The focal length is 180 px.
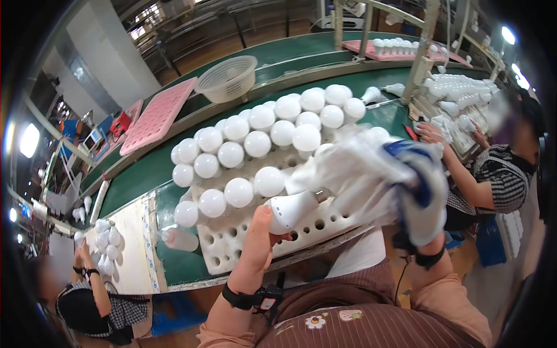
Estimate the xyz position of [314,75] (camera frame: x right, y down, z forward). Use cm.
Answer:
(16.1, -47.4, 70.4)

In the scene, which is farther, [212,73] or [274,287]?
[212,73]

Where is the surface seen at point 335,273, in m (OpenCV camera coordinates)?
(0.178, 0.301, 0.491)

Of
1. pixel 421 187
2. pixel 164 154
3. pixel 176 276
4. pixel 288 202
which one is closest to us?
pixel 421 187

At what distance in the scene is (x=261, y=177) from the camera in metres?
0.377

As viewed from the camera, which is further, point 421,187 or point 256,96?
point 256,96

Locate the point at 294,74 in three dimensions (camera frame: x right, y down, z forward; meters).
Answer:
(0.067, -0.463, 0.686)

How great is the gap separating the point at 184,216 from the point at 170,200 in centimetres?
26.4

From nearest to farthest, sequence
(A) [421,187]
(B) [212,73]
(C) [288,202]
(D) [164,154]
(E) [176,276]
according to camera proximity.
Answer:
(A) [421,187] → (C) [288,202] → (E) [176,276] → (B) [212,73] → (D) [164,154]

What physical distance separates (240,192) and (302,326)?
0.289 meters

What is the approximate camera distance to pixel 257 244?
0.871ft

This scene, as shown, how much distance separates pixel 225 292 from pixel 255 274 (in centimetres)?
7.0

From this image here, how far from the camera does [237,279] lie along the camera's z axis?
0.264 meters

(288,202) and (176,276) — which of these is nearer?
(288,202)

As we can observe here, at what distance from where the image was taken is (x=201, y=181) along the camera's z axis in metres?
0.493

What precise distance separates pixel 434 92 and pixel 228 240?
967 mm

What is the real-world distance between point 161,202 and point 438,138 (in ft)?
3.606

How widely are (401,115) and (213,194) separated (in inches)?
30.41

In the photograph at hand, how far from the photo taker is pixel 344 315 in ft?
0.716

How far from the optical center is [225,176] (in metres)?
0.489

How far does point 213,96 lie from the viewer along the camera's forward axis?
621 millimetres

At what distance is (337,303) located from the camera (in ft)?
0.987

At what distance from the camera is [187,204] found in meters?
0.381
